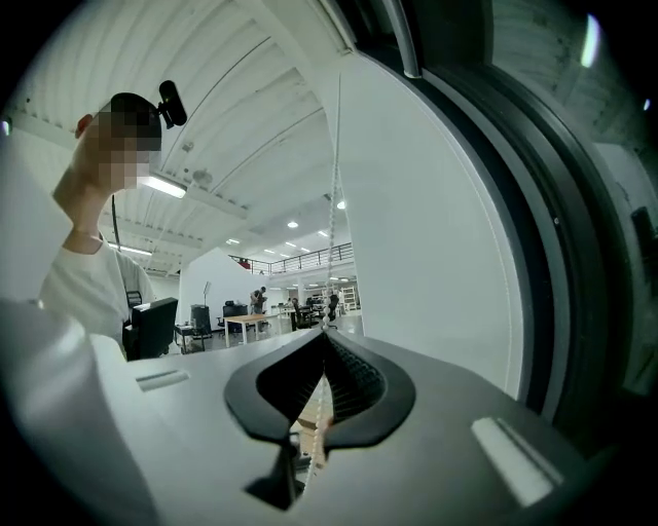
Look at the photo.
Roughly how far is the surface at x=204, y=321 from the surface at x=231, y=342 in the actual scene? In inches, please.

Around 39 inches, point to point.

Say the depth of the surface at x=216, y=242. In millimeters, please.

The surface at x=216, y=242 sits about 2625 millimeters away.

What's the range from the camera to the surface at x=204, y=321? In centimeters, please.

319 centimeters.

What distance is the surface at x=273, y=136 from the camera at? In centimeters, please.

117 centimeters from the camera.

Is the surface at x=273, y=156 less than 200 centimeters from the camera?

yes

